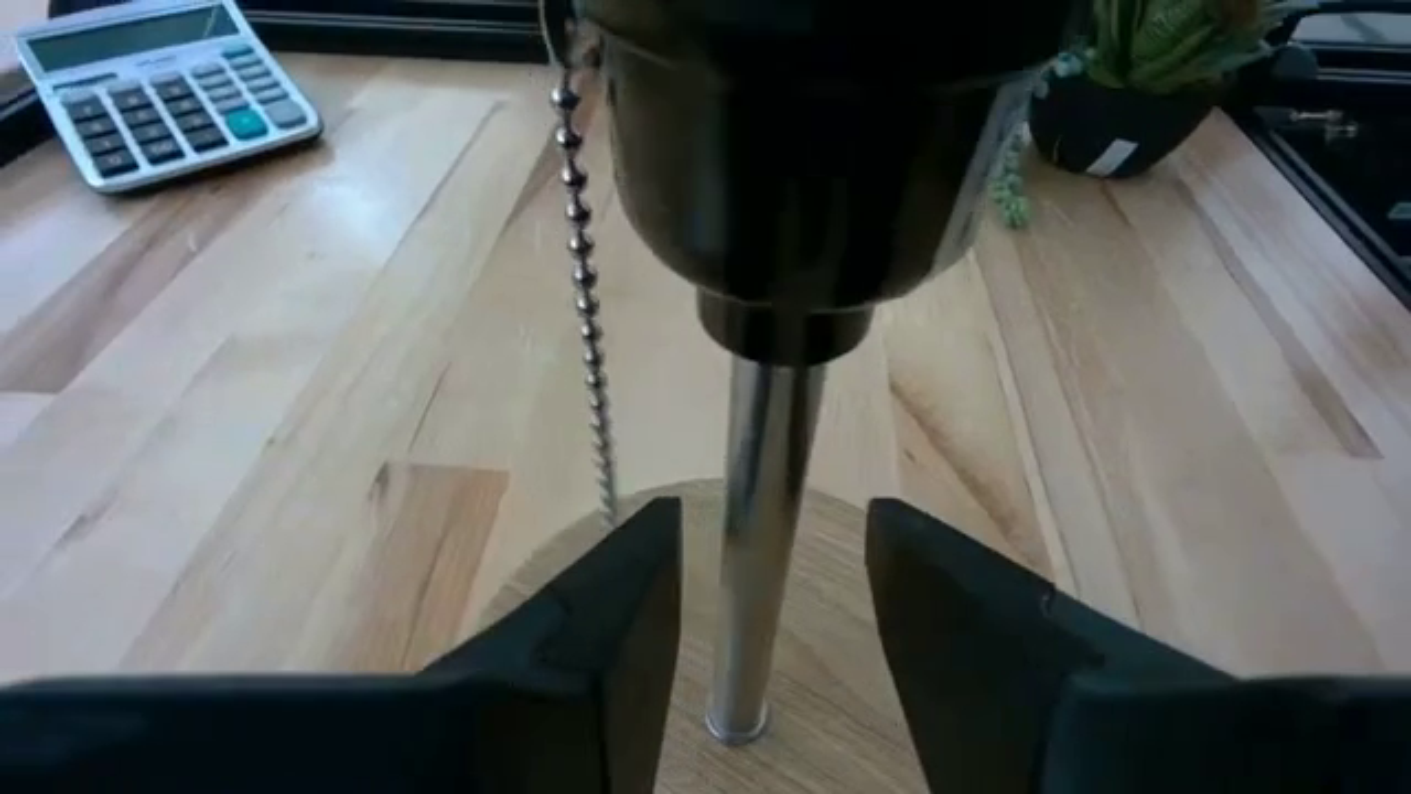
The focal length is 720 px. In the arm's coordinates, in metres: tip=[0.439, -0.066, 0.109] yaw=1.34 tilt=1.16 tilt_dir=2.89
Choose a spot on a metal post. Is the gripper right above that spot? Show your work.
Metal post: pixel (755, 554)
Where the gripper would land: (777, 526)
Gap right in the image ≈ -0.003 m
Gap up in the image ≈ 0.002 m
Image right, in the arm's axes = (cos(yaw), sin(yaw)) = (cos(1.34), sin(1.34)) = (0.229, 0.973)
Image up, in the arm's axes = (-sin(yaw), cos(yaw)) = (-0.973, 0.229)
Move = gap right · image right + gap up · image up = -0.003 · (0.229, 0.973) + 0.002 · (-0.973, 0.229) = (-0.003, -0.002) m
New position = tip + move = (0.439, -0.066) + (-0.003, -0.002) = (0.436, -0.068) m
Distance to move = √((-0.003)² + (-0.002)²) = 0.004 m
Lined up (within 0.02 m)? 0.004 < 0.02, so yes
